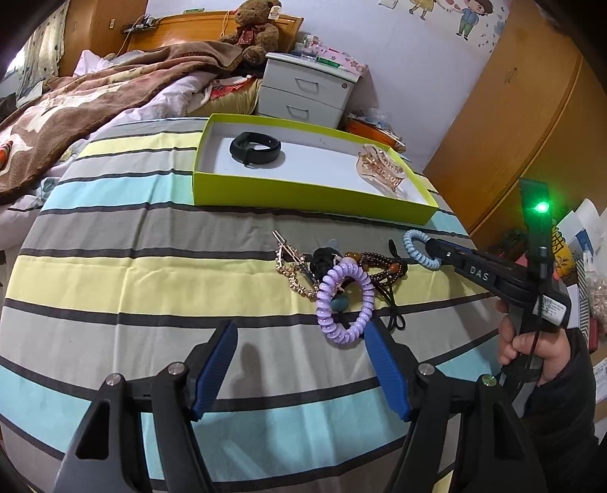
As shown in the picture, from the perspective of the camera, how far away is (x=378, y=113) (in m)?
1.12

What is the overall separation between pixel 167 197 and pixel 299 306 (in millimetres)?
152

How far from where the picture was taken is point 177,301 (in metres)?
0.14

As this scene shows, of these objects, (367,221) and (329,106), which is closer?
(367,221)

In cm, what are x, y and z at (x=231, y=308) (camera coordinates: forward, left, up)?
(14.5, 4.5, -3.1)

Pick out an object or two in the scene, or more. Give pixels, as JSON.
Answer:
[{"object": "gold chain", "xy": [292, 274]}, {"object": "light blue spiral hair tie", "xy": [412, 251]}, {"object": "purple spiral hair tie", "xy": [343, 298]}, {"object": "wooden wardrobe", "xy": [531, 113]}, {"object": "black band", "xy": [255, 148]}, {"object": "rumpled brown blanket", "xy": [95, 99]}]

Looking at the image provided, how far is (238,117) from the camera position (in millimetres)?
257

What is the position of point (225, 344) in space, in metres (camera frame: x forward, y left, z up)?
(0.096, 0.033, -0.038)

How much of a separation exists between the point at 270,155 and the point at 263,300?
16.8 cm

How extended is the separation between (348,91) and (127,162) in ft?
2.99

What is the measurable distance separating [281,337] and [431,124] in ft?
5.10

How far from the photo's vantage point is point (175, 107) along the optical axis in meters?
0.47

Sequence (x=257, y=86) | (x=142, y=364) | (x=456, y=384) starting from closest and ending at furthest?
(x=456, y=384)
(x=142, y=364)
(x=257, y=86)

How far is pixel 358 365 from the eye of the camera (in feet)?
0.48

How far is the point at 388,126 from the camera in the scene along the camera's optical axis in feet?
3.83

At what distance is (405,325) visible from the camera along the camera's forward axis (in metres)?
0.17

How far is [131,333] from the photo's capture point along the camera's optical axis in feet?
0.37

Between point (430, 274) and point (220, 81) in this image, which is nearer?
point (430, 274)
